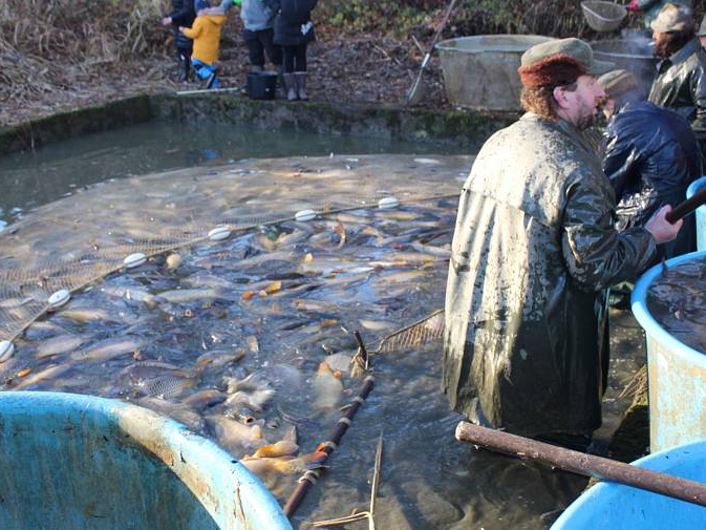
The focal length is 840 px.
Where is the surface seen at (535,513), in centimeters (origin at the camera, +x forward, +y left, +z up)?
(359, -78, -106)

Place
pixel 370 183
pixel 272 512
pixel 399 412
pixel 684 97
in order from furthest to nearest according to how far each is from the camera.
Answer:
pixel 370 183, pixel 684 97, pixel 399 412, pixel 272 512

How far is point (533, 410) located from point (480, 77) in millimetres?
8040

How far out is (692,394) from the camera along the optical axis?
2.87 m

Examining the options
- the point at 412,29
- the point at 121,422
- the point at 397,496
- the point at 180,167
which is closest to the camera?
the point at 121,422

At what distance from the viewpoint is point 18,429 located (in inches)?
88.0

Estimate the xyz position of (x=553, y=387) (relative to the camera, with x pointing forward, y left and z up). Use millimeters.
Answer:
(3604, -855, -524)

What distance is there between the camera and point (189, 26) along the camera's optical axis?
44.0 feet

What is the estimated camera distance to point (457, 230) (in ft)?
12.0

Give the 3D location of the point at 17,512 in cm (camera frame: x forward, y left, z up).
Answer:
(229, 92, -68)

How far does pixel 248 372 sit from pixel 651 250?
239cm

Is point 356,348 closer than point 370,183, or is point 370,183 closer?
point 356,348

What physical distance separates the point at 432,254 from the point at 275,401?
2.28 meters

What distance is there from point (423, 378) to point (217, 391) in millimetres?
1143

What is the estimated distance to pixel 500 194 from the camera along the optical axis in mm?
3442

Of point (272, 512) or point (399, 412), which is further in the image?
point (399, 412)

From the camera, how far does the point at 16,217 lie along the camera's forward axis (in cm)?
849

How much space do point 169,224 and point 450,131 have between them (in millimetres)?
5085

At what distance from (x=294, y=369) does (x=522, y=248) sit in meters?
1.85

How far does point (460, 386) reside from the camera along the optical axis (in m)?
3.82

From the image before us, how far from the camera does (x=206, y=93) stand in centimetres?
1256

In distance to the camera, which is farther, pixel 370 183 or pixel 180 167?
pixel 180 167

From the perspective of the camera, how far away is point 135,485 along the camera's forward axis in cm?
224
